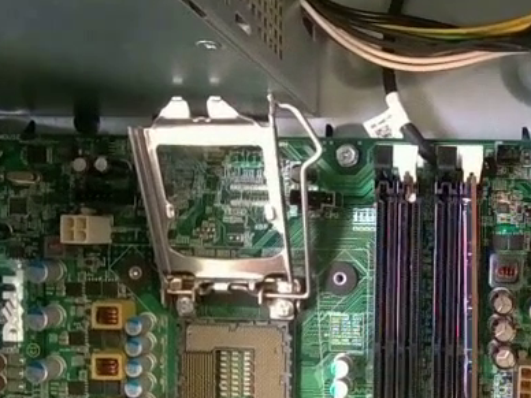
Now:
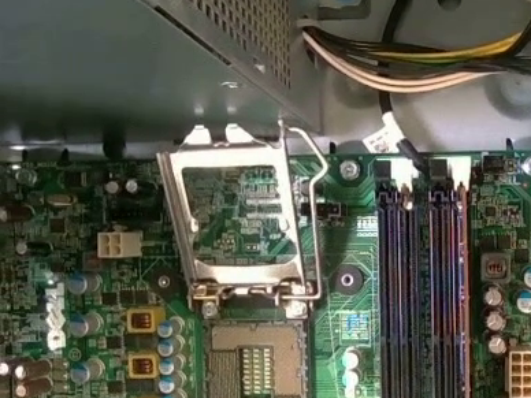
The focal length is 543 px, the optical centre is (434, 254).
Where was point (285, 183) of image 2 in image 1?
[272, 167]
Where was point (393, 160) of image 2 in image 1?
[396, 146]
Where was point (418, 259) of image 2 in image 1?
[420, 258]
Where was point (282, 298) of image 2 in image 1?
[266, 296]
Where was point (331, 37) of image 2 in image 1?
[332, 5]
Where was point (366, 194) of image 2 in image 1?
[364, 184]
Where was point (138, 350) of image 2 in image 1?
[104, 349]
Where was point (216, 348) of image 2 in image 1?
[191, 349]
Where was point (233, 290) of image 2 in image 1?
[211, 285]
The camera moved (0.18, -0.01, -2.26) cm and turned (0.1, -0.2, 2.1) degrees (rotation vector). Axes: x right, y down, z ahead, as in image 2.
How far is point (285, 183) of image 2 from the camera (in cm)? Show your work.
Same point in image 1: (272, 167)
Lens distortion: small
Corrected for the turn = (272, 167) rotated by (-0.1, 0.2, -2.1) degrees = (271, 174)
Shift in x = 271 - 285 = -14 px
Pixels from centre = 271 - 434 = -163 px
Depth = (focal length * move right - pixels from centre * move ahead) / shift = (543 * 0.18 - (-163) * (-2.26)) / (-14) = (97.74 - 368.38) / (-14) = -270.64 / (-14) = 19.3 cm
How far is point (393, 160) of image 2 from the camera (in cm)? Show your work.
Same point in image 1: (396, 146)
Lens distortion: small
Corrected for the turn = (396, 146) rotated by (-0.1, 0.2, -2.1) degrees = (394, 148)
Shift in y = 148 - 160 = -12 px
Pixels from centre = 148 - 254 = -106 px
Depth = (focal length * move down - pixels from centre * move ahead) / shift = (543 * (-0.01) - (-106) * (-2.26)) / (-12) = (-5.43 - 239.56) / (-12) = -244.99 / (-12) = 20.4 cm
